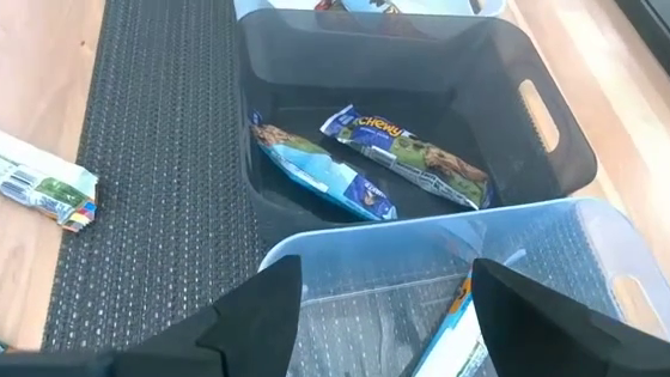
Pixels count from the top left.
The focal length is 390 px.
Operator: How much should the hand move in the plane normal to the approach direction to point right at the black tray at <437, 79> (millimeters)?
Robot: 58mm to the right; 49mm up
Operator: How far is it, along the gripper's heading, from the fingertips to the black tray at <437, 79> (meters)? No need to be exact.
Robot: 0.24m
